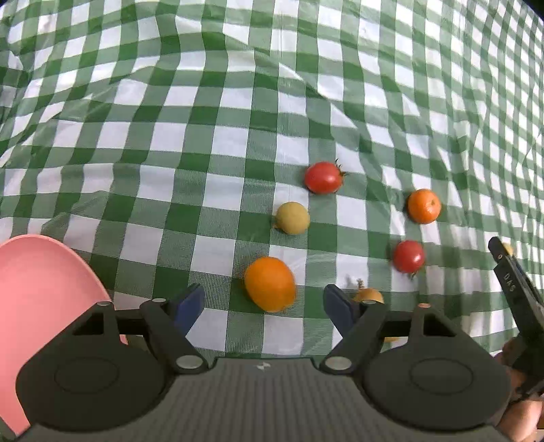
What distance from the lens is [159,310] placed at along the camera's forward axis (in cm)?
8.8

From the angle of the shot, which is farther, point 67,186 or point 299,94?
point 299,94

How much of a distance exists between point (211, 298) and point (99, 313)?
107 millimetres

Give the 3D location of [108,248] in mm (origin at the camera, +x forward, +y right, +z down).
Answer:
(179, -129, 18)

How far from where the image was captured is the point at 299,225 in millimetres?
199

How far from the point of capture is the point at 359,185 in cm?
23.7

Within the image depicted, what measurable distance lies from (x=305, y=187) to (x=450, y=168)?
23.5 centimetres

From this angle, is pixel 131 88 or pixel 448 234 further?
pixel 448 234

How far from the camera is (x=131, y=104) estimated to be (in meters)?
0.222

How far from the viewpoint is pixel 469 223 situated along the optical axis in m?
0.258

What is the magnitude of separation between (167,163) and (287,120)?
0.412 ft

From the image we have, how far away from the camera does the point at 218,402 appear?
0.045 m

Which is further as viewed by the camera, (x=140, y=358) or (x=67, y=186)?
(x=67, y=186)

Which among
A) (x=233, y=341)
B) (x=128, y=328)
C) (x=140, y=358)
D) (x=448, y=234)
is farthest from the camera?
(x=448, y=234)

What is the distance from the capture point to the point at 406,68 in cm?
27.2

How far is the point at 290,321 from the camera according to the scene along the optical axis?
7.29 inches

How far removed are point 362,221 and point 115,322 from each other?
215mm

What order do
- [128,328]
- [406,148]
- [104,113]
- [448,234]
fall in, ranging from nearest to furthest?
[128,328] → [104,113] → [448,234] → [406,148]

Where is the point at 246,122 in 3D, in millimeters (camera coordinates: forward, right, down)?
(235, -19, -103)

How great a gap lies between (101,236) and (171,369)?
171mm

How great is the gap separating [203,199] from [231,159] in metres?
0.046

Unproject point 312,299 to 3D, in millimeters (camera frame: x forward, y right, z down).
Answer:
(195, 38, 59)

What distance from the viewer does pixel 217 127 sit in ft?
0.754
